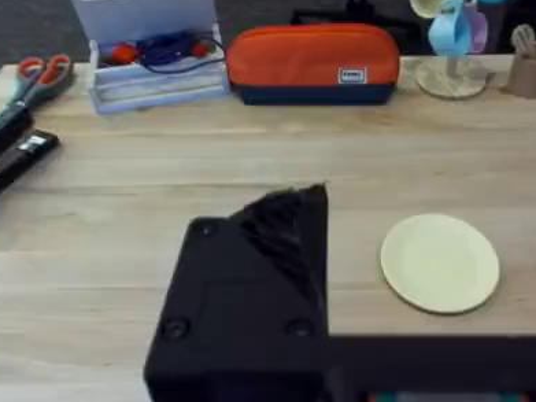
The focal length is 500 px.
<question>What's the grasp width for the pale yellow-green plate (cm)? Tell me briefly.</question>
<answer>roughly 11.7 centimetres</answer>
